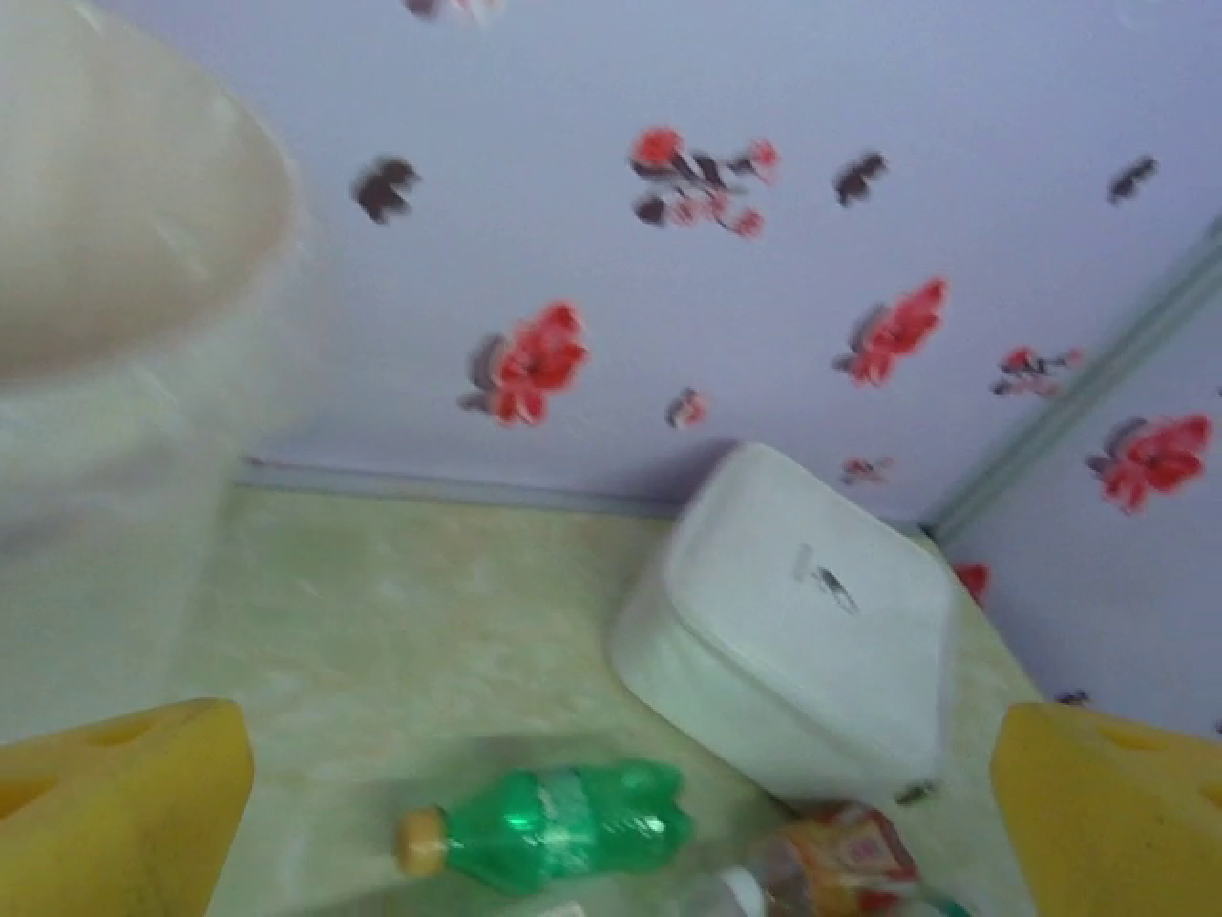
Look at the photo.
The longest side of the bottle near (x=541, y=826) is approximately 15.1 cm.
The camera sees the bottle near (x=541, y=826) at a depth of 37.7 cm.
